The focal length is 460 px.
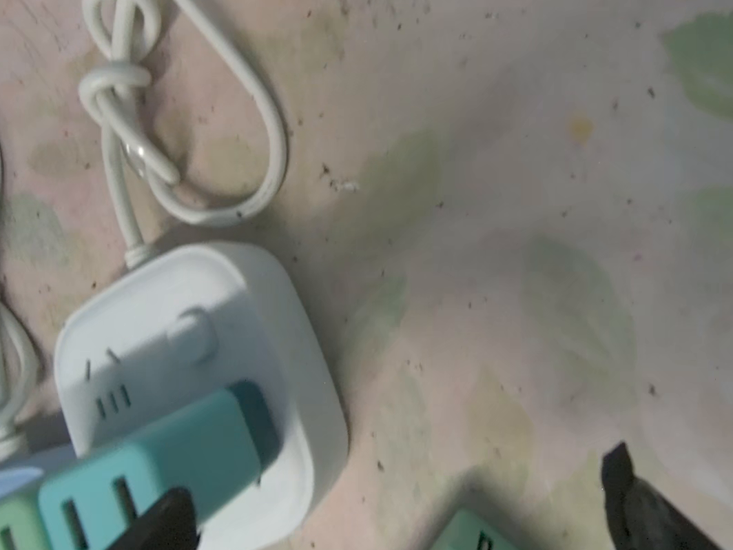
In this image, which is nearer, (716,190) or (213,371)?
(716,190)

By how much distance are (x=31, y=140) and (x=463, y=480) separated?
0.248m

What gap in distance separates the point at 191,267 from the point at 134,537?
95 millimetres

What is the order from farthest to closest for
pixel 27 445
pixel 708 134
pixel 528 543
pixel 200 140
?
pixel 27 445
pixel 200 140
pixel 528 543
pixel 708 134

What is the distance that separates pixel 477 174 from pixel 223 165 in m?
0.105

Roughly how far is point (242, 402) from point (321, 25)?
0.420ft

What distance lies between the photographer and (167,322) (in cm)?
17.3

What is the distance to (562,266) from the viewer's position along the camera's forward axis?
0.487 ft

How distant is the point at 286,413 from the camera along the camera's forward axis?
0.156 metres

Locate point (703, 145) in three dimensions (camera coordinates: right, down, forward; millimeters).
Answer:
(100, -36, 130)

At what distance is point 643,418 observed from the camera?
144 mm

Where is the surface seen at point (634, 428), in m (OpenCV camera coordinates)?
(0.085, 0.045, 0.145)

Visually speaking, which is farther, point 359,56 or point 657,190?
point 359,56

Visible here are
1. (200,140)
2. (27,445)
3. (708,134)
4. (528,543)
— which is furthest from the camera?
(27,445)

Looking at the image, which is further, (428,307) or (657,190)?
(428,307)

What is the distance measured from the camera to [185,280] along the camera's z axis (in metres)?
0.169

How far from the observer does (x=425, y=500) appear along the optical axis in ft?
0.571

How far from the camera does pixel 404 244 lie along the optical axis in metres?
0.168

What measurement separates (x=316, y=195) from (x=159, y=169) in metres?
0.067

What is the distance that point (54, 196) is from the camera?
0.233 meters

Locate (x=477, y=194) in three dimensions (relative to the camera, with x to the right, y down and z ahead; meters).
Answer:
(0.039, -0.026, 0.156)

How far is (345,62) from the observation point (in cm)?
16.9

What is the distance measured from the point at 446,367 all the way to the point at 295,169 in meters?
0.091
